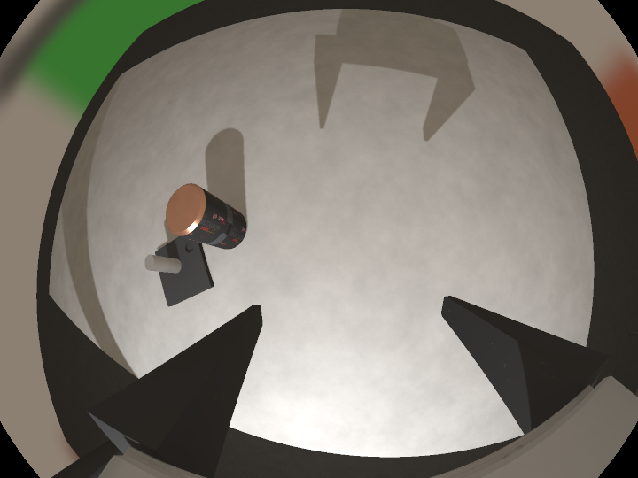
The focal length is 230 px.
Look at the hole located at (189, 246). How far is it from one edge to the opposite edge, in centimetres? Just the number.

2.1

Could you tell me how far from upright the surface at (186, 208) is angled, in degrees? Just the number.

90

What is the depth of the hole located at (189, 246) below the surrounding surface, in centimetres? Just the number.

0.6

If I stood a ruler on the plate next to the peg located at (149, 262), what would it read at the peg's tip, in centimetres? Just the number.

6.6

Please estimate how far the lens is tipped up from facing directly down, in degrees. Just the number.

13

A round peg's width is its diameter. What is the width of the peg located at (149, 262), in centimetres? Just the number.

2.5

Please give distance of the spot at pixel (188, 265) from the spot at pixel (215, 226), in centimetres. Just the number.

13.7

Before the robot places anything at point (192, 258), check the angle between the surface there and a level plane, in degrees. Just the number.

0

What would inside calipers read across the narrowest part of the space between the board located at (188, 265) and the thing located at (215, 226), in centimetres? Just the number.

2.8

